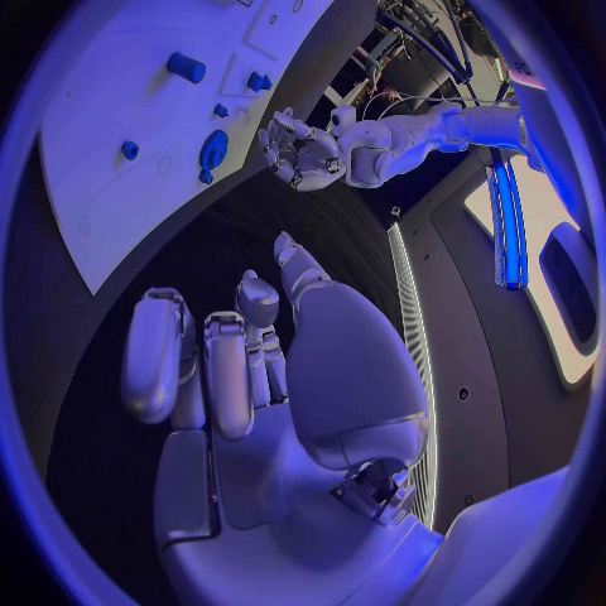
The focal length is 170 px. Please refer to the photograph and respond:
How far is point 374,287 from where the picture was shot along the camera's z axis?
1.670 metres

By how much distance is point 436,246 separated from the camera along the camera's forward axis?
1.817 m

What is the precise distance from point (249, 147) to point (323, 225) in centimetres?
115.1

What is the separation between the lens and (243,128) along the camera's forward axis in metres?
0.263

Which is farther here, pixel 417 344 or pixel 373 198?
pixel 373 198

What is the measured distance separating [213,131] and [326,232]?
128.9cm

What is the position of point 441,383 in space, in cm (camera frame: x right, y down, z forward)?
(132.2, 60.1, 117.3)

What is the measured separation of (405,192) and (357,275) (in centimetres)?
219.1

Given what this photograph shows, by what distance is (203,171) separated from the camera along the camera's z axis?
0.239 meters

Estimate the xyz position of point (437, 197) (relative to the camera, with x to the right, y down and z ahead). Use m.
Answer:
(2.326, -1.406, 2.064)

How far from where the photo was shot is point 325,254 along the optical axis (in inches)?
50.31

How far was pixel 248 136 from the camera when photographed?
0.304 m

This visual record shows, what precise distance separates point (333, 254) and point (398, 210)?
2.344 m

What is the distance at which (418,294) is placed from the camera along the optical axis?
6.031 feet

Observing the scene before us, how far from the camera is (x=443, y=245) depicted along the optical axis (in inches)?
66.97

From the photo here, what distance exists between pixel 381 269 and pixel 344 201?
85.2 centimetres

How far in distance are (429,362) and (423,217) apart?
1961 millimetres

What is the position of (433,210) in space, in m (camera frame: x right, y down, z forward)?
(2.175, -1.188, 2.062)

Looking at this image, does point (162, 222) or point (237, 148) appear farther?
point (237, 148)

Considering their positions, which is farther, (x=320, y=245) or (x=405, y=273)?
(x=405, y=273)

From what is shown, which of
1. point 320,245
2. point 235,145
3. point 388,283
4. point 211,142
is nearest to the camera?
point 211,142

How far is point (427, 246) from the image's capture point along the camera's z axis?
196.1cm

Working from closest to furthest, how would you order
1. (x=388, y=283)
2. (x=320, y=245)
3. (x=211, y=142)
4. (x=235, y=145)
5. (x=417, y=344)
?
(x=211, y=142), (x=235, y=145), (x=320, y=245), (x=417, y=344), (x=388, y=283)
